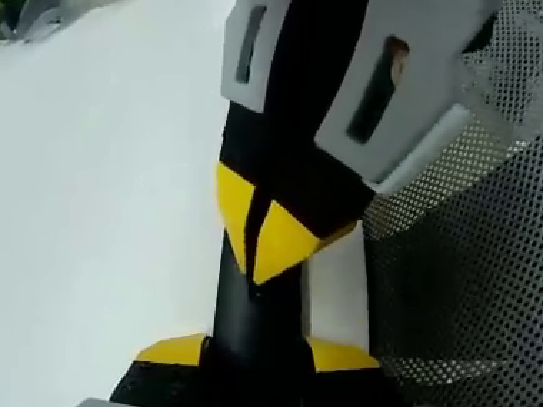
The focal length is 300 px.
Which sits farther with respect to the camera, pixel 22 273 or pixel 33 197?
pixel 33 197

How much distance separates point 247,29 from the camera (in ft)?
0.29

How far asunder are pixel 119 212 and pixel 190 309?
2.94 inches

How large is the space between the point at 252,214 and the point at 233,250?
2.4cm

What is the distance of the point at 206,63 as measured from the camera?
26.8cm

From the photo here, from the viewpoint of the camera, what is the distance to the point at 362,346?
12.9 centimetres

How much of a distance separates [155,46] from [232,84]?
0.27m

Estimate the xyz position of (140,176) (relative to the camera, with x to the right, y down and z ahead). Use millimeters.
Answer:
(-84, -17, 181)

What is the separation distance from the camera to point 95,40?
31.3 centimetres

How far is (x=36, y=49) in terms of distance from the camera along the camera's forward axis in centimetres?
31.5

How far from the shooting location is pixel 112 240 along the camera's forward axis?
153 mm

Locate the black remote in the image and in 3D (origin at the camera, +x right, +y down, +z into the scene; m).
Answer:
(253, 319), at (-0.007, 0.046, 0.113)

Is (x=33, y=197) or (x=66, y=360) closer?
(x=66, y=360)

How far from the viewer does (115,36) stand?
316 mm

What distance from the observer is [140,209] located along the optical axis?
0.17m

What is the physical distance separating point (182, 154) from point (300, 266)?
0.11 metres

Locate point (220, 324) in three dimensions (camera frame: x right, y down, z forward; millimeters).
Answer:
(-21, 51, 119)

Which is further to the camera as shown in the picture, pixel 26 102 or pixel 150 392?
pixel 26 102
